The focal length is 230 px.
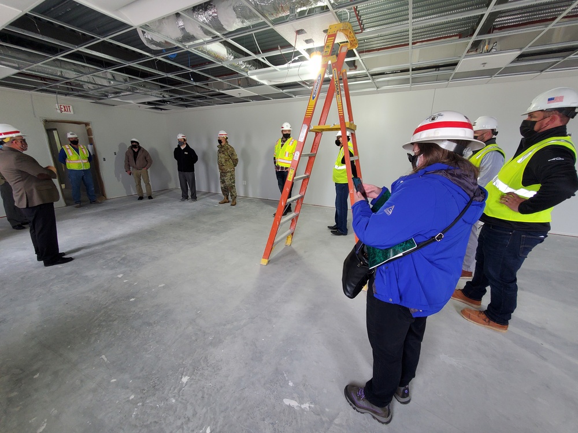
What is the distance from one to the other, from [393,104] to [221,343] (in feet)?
15.9

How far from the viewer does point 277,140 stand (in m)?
5.69

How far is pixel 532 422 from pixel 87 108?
332 inches

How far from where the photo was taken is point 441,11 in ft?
6.95

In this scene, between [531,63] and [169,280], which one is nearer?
[169,280]

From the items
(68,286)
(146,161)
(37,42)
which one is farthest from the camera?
(146,161)

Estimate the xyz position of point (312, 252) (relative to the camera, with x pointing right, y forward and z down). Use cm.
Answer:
(33, 316, 49)

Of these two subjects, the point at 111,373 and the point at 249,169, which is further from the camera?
the point at 249,169

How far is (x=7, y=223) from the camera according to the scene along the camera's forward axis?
4.34 meters

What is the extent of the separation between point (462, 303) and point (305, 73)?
343cm

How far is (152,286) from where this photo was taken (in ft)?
7.86

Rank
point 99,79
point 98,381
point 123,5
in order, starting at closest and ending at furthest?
point 98,381
point 123,5
point 99,79

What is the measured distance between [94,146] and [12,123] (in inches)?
54.9

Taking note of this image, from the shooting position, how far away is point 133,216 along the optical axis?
471 centimetres

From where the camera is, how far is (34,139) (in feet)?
15.9

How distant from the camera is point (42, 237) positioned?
8.91ft

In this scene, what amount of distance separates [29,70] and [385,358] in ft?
18.2

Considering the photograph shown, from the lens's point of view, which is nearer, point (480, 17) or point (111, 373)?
point (111, 373)

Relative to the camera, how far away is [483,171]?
2123 millimetres

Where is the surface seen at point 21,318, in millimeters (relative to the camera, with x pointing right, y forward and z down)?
(-2245, 1939, 857)

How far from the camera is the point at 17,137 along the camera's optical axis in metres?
2.50

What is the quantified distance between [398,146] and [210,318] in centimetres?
445

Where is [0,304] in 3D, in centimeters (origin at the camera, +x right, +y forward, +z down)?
(-263, 211, 80)
